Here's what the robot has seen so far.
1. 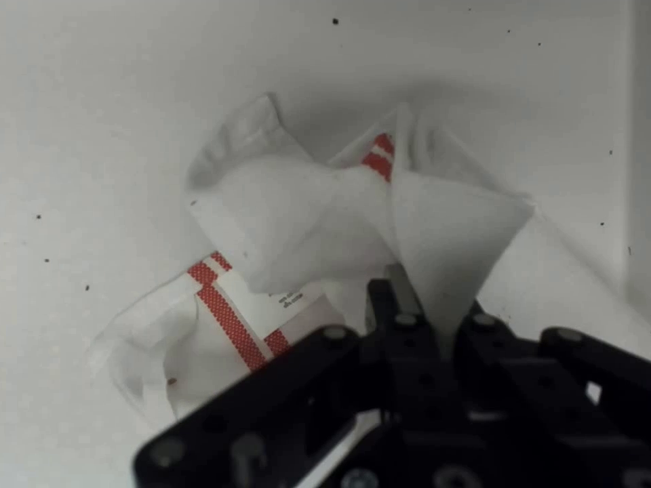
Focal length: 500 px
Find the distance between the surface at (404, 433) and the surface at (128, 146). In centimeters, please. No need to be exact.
21 cm.

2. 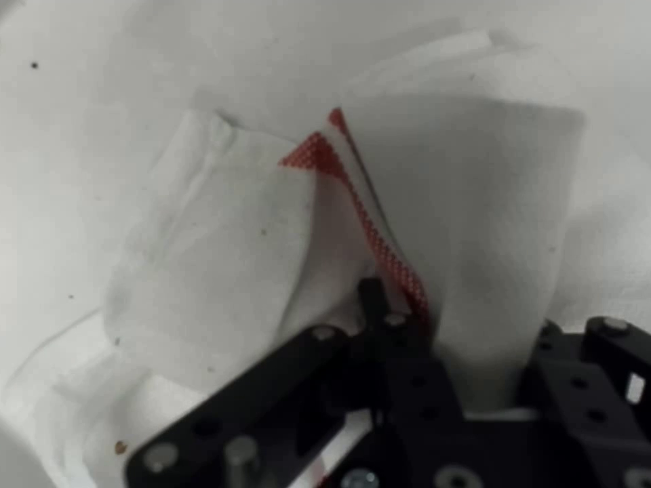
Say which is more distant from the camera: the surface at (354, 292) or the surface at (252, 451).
The surface at (354, 292).

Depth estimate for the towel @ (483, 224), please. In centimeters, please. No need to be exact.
13 cm.

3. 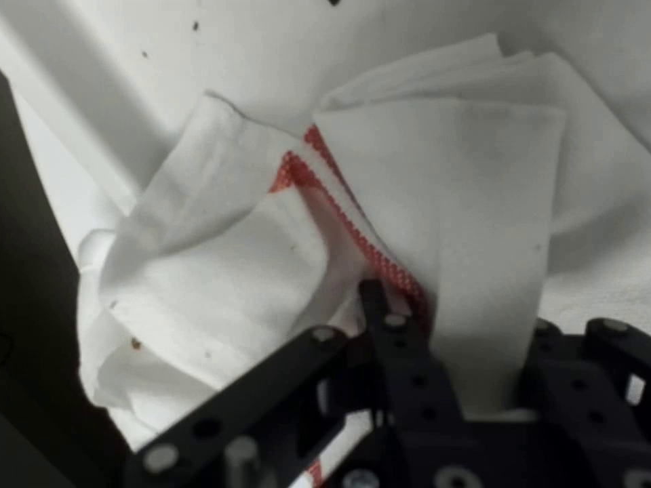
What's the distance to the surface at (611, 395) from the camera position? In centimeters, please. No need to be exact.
9 cm.

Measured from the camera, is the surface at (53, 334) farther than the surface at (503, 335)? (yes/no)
Yes.

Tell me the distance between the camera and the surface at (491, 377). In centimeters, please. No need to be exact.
12 cm.

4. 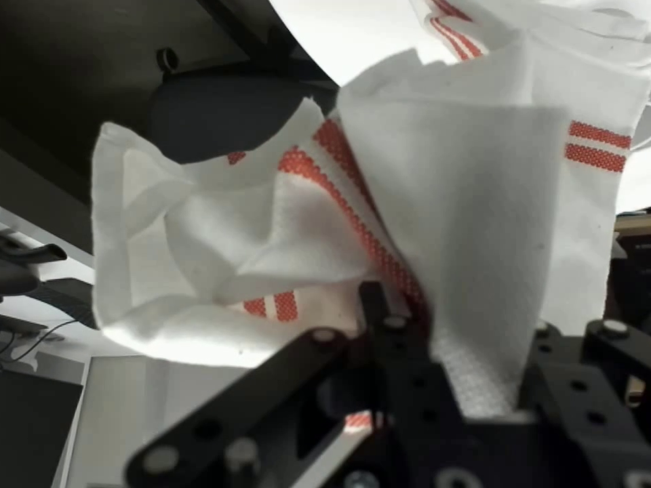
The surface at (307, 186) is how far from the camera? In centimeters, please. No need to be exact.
16 cm.

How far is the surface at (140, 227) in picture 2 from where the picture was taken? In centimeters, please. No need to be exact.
17 cm.

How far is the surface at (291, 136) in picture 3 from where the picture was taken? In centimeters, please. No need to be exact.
16 cm.

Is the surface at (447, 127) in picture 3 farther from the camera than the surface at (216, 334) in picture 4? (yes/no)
No.

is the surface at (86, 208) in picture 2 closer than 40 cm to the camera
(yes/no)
Yes.

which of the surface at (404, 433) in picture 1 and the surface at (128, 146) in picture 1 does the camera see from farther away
The surface at (128, 146) in picture 1.

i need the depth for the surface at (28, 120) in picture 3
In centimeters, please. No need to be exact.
18 cm.

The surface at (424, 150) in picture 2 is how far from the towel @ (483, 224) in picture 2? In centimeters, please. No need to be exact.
3 cm.

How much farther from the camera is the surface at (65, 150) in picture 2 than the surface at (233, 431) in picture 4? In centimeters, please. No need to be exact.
7 cm.

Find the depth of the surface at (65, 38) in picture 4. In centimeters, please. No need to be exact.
145 cm.

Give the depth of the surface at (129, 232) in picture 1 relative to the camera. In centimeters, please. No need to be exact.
25 cm.

